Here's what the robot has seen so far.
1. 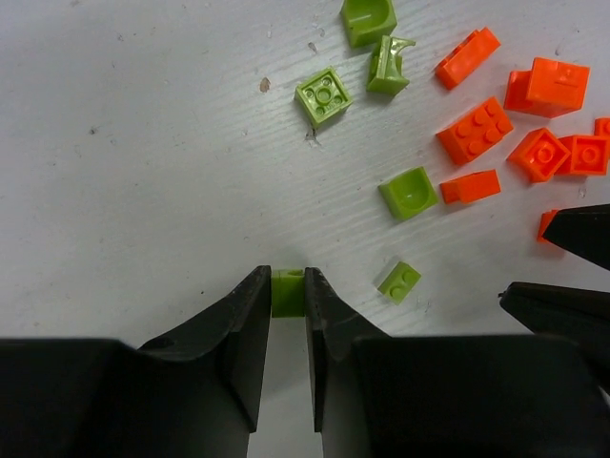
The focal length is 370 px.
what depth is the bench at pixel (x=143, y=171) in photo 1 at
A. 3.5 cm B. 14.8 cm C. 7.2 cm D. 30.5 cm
B
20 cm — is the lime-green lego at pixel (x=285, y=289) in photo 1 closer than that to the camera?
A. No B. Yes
B
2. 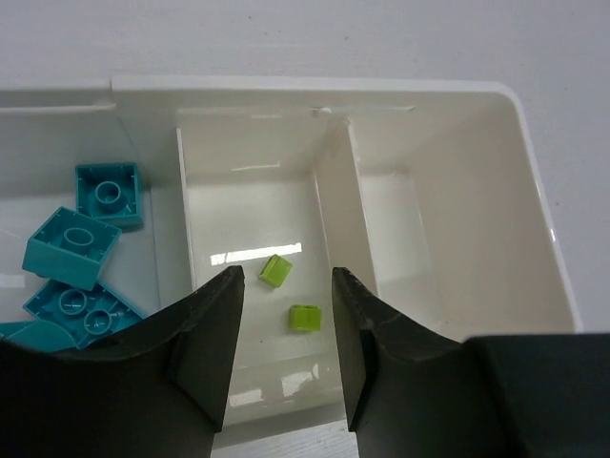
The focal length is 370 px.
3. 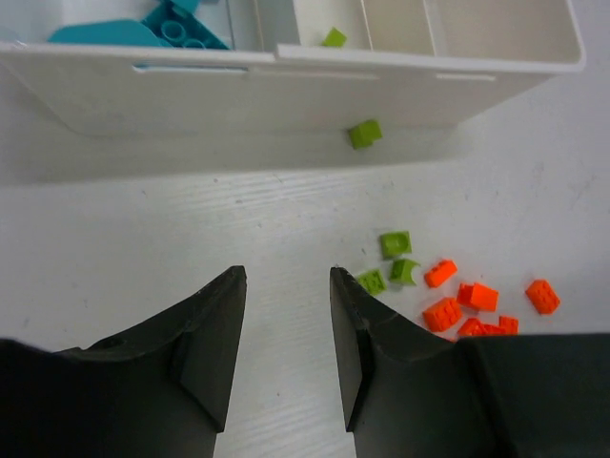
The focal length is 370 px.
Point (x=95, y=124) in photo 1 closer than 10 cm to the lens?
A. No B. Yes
A
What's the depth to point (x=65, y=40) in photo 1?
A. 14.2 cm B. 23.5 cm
A
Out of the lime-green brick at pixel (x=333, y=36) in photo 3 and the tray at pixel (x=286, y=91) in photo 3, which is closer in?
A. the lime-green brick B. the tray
B
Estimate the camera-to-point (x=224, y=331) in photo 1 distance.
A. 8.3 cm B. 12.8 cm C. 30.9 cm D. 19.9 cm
A
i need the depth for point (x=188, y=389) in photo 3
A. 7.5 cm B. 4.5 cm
A
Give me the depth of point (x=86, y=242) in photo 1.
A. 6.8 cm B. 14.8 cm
B
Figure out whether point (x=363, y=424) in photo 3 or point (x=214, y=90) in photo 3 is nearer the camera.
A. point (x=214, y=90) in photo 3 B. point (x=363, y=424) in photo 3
B
